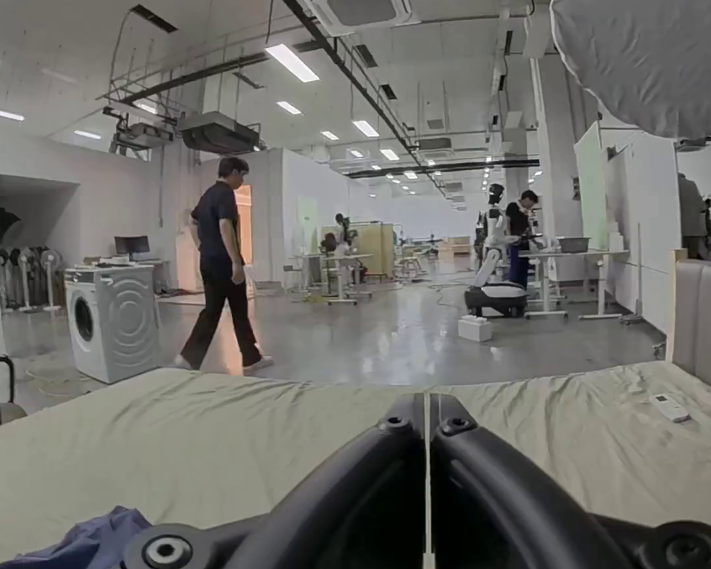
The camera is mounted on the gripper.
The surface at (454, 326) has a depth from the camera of 12.8 feet.
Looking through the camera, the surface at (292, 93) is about 25.2 feet away.
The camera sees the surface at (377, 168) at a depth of 25.9 feet.
